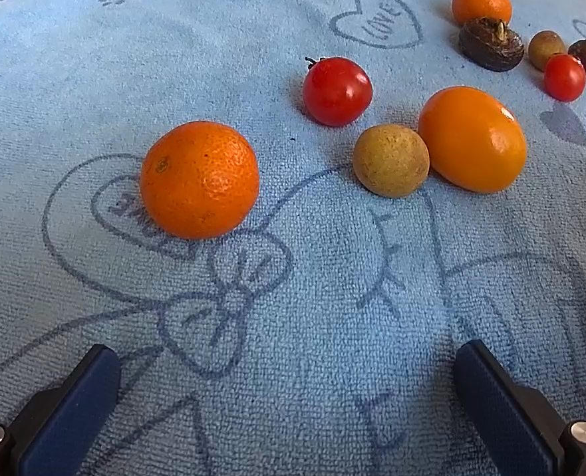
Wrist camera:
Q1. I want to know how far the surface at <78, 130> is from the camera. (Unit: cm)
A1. 16.5

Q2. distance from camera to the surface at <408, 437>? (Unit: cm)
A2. 9.7

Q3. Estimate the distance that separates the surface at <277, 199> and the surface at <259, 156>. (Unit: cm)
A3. 2.3

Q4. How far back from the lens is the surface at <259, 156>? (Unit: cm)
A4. 15.7

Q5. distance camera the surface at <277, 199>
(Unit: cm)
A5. 14.5

